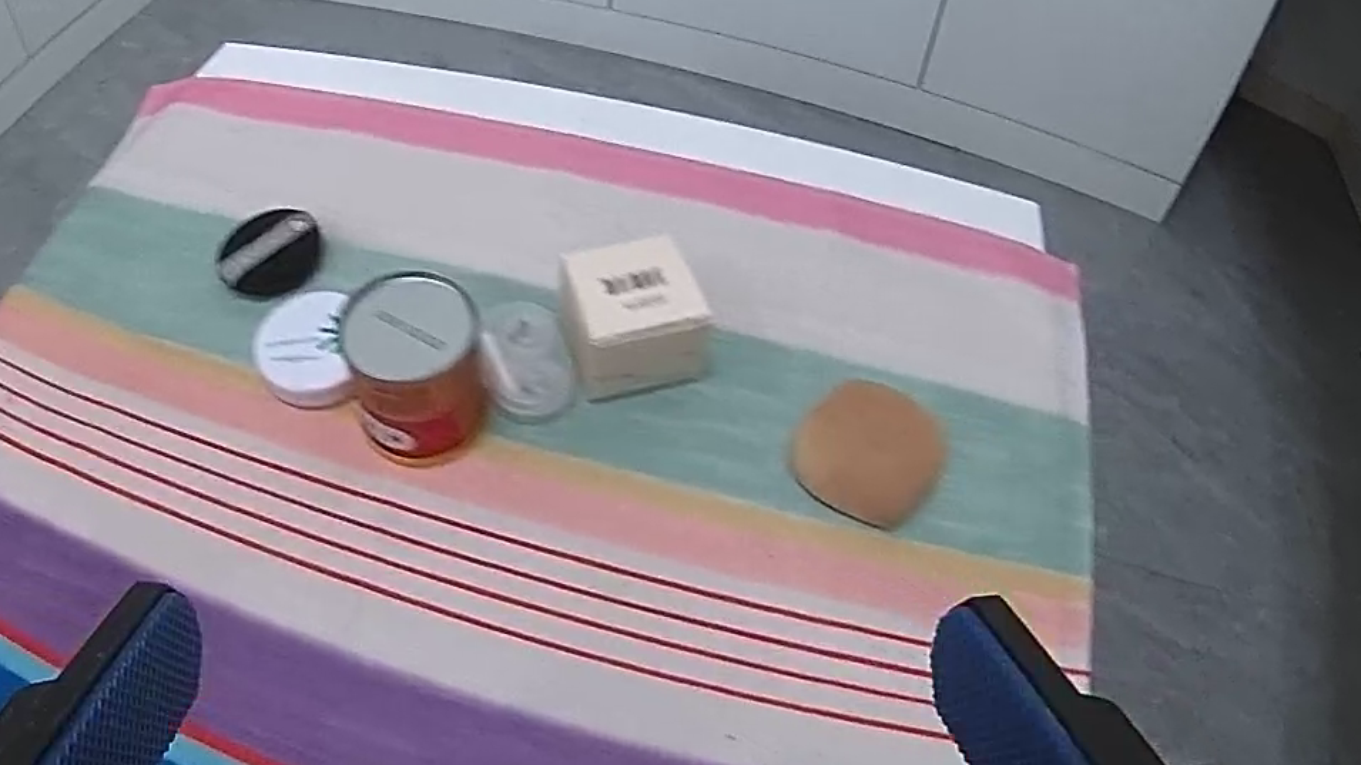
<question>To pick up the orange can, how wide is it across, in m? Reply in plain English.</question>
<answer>A grasp on the orange can requires a jaw opening of about 0.05 meters.</answer>
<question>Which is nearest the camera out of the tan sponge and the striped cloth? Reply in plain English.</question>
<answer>Weighing the tan sponge against the striped cloth for camera distance, the nearer is the striped cloth.</answer>
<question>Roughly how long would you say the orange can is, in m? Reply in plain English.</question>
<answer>Taking its longest dimension, the orange can measures about 0.08 meters.</answer>
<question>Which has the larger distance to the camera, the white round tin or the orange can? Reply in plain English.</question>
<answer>Between the orange can and the white round tin, the one that lies farther from the camera is the white round tin.</answer>
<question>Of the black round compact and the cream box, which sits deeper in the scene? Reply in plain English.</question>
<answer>Between the black round compact and the cream box, the object deeper in the scene is the black round compact.</answer>
